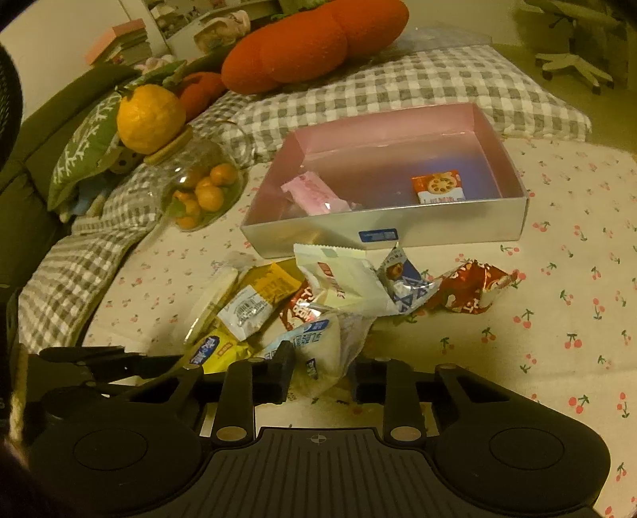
**Which of the white packet @ 342,275 and the red plush pillow @ 314,43 is at the greater distance from the camera?**
red plush pillow

**Which of the small blue-and-white foil sweet @ 406,286 and the large yellow citrus fruit @ 149,117 is at the greater distance from the camera?**
large yellow citrus fruit

**Which of the crumpled red foil wrapper @ 469,291 and the pink packet @ 314,195 is at the greater distance from the camera?**
pink packet

**Which of pixel 264,345 and the grey checked cushion @ 398,83 is at the greater distance from the camera?**
grey checked cushion @ 398,83

**Which of pixel 424,361 and pixel 147,110 is at the greater distance from the camera?**
pixel 147,110

